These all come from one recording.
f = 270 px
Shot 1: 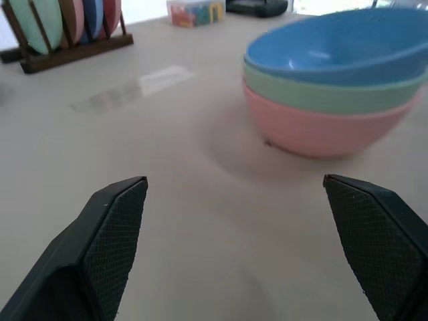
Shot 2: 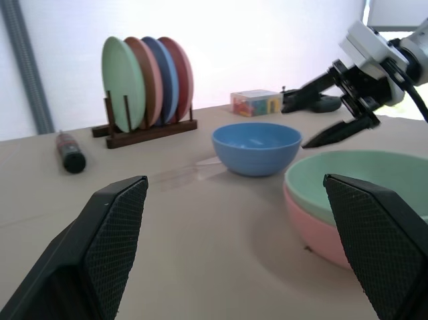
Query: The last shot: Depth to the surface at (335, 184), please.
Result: 3.8 inches
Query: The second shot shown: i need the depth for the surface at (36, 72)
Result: 27.7 inches
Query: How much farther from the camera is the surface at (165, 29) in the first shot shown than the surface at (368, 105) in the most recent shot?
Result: 15.0 inches
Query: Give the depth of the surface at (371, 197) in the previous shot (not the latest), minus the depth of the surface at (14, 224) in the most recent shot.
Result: -9.1 inches
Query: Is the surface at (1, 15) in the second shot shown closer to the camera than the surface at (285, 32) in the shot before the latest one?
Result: no
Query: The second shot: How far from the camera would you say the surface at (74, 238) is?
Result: 2.4 inches
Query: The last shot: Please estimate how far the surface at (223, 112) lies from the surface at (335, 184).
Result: 28.7 inches
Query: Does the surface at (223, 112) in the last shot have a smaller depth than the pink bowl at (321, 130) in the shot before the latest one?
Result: no
